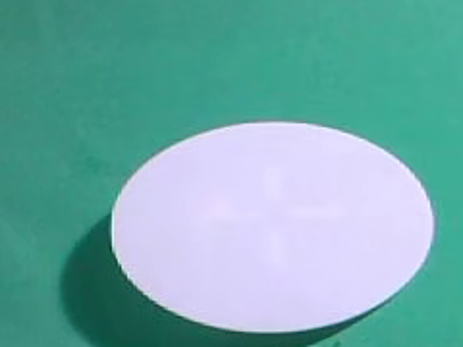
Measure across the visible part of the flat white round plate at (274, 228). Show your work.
Actual size ≈ 11.0 cm
Edges: (110, 227), (435, 227)
Apparent size = 435 − 110 = 325 px
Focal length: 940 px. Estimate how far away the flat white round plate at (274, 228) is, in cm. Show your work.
Depth = focal length × actual size / apparent size = 940 × 11.0 / 325 = 31.8 cm
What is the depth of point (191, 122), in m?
0.382
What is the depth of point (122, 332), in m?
0.293
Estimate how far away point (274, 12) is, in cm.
44.8
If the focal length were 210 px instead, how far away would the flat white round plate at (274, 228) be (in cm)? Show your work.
Depth = focal length × actual size / apparent size = 210 × 11.0 / 325 = 7.1 cm
